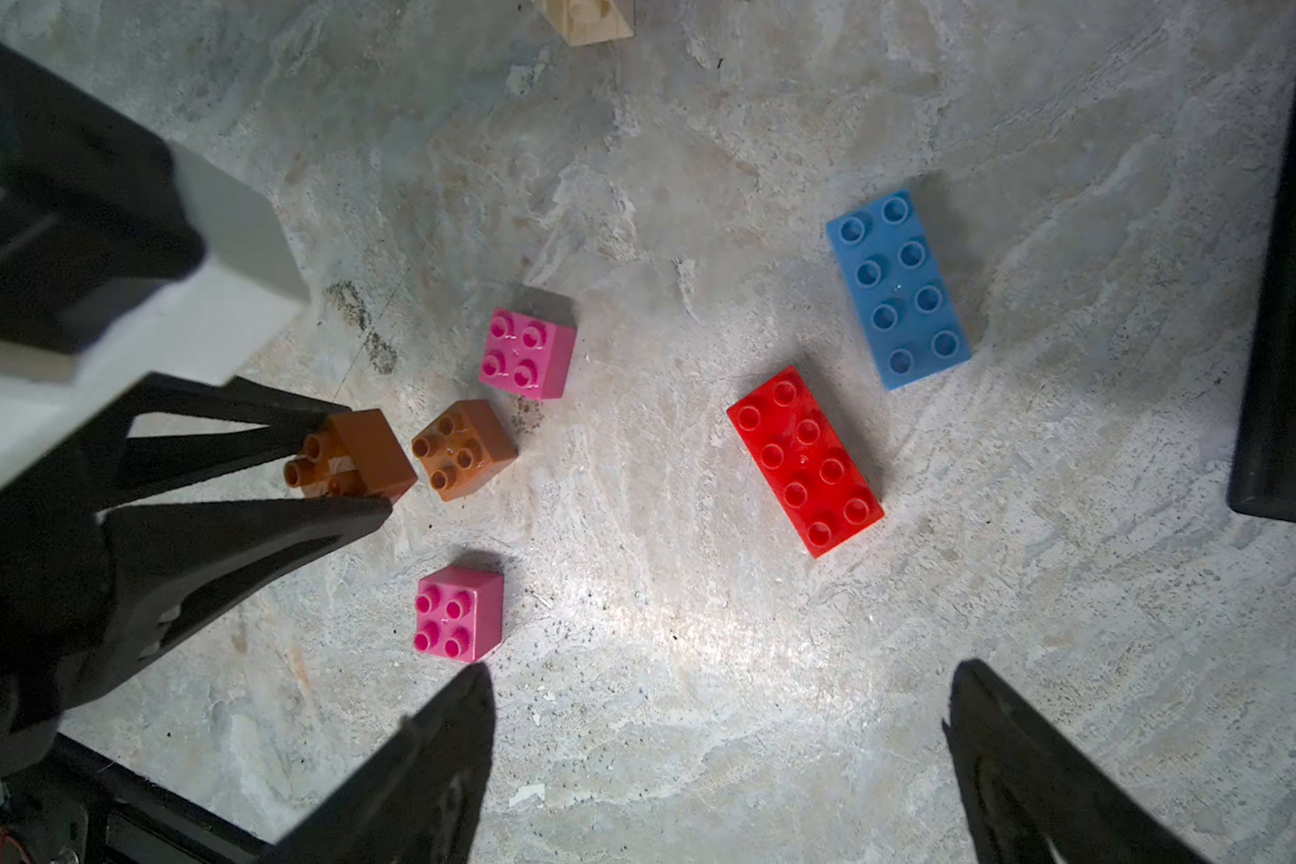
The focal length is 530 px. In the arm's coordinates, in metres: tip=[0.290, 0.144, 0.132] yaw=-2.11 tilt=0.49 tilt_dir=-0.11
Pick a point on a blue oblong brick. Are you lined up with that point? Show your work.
Blue oblong brick: at (900, 286)
Going straight down, the gripper lands at: (783, 512)
Error right in the picture: about 0.042 m
Error up in the picture: about 0.083 m
Picture right, in the arm's axes = (cos(yaw), sin(yaw)) = (cos(-2.11), sin(-2.11)) = (-0.513, -0.858)
Picture up, in the arm's axes = (-sin(yaw), cos(yaw)) = (0.858, -0.513)
Move = error right * picture right + error up * picture up = 0.042 * (-0.513, -0.858) + 0.083 * (0.858, -0.513) = (0.050, -0.079) m
New position = tip + move = (0.290, 0.144) + (0.050, -0.079) = (0.340, 0.065) m
Length of the move = sqrt(0.050^2 + (-0.079)^2) = 0.093 m
Lined up (within 0.02 m)? 0.093 >= 0.02, so no
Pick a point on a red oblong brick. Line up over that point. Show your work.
Red oblong brick: at (802, 461)
Going straight down, the gripper lands at: (783, 512)
Error right in the picture: about 0.008 m
Error up in the picture: about 0.023 m
Picture right, in the arm's axes = (cos(yaw), sin(yaw)) = (cos(-2.11), sin(-2.11)) = (-0.513, -0.858)
Picture up, in the arm's axes = (-sin(yaw), cos(yaw)) = (0.858, -0.513)
Move = error right * picture right + error up * picture up = 0.008 * (-0.513, -0.858) + 0.023 * (0.858, -0.513) = (0.016, -0.019) m
New position = tip + move = (0.290, 0.144) + (0.016, -0.019) = (0.306, 0.125) m
Length of the move = sqrt(0.016^2 + (-0.019)^2) = 0.025 m
Already lined up (within 0.02 m)? 0.025 >= 0.02, so no
